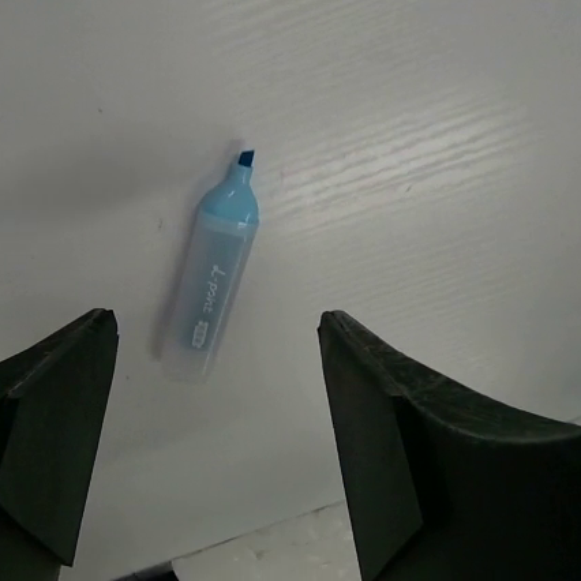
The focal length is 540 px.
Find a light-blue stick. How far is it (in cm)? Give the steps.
Position in the image: (213, 276)
Edge pixels: (183, 254), (241, 273)
Size in the image = sqrt((241 - 183)^2 + (273 - 254)^2) = 61 px
True size: about 2.4 cm
Distance from the camera = focal length * true size / size in the image = 540 * 2.4 / 61 = 21.2 cm
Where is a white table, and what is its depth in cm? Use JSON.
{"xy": [452, 105], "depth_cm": 20.0}
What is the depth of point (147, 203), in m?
0.199
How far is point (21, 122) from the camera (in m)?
0.180
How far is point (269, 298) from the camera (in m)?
0.225
